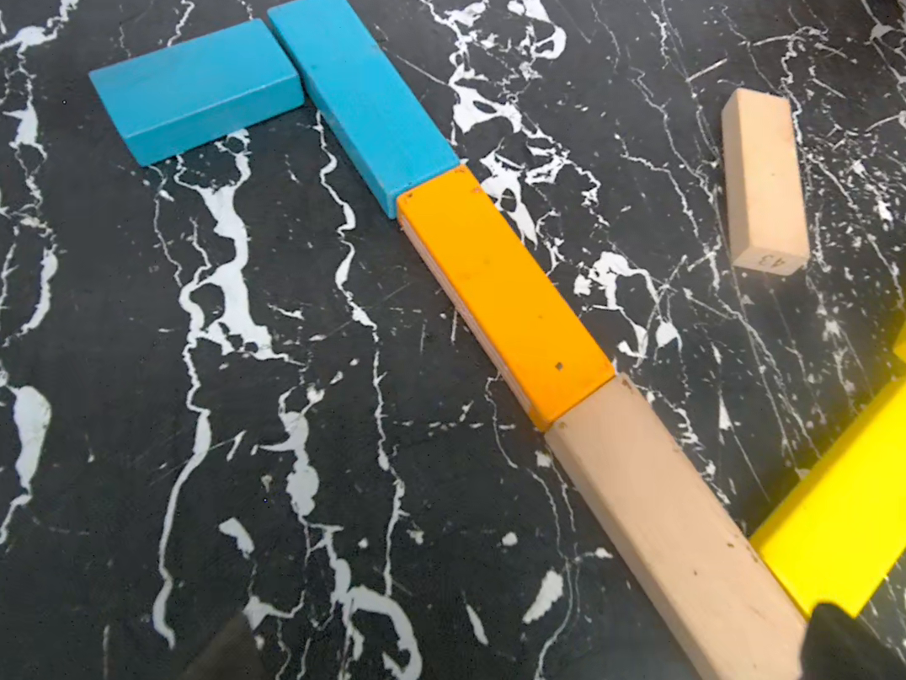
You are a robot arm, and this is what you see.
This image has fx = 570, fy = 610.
what's the in-plane offset to the teal head plank located at (398, 150) from the tool tip's line
Roughly is fine.
Left: 0.05 m; up: 0.05 m
Can you tell me the distance from the gripper's fingers to the tan block located at (735, 620)? Roughly is fine.
About 0.09 m
does the yellow block located at (836, 532) fall within 0.06 m of gripper tips
No
